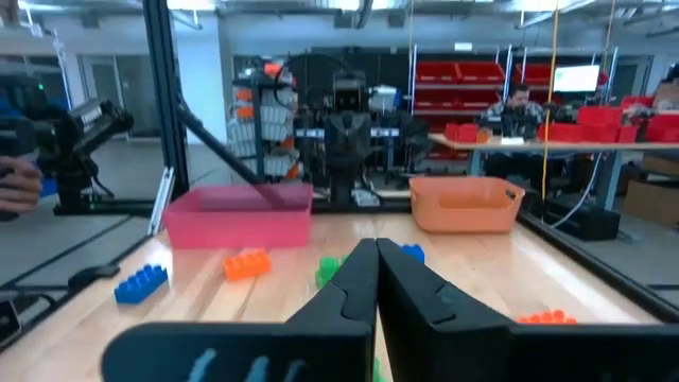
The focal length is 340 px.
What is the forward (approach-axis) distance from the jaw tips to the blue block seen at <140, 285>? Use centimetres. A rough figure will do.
26 cm
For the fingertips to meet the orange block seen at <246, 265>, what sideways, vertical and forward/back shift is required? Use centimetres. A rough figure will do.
left: 15 cm, down: 21 cm, forward: 32 cm
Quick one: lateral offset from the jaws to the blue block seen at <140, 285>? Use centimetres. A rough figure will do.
left: 26 cm
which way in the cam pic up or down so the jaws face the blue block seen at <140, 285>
down
